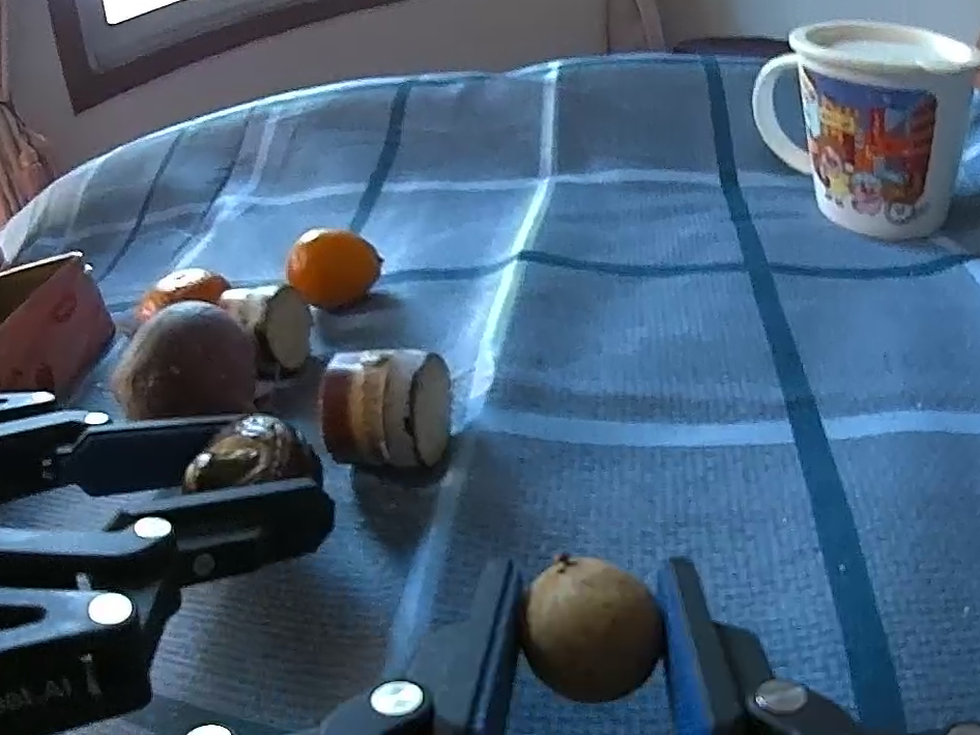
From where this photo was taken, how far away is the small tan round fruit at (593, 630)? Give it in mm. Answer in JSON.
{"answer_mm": 101}
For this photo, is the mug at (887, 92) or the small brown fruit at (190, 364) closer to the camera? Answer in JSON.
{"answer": "small brown fruit"}
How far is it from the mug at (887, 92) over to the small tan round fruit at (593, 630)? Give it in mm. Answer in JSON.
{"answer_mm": 255}
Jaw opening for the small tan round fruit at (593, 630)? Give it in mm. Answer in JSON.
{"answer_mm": 25}
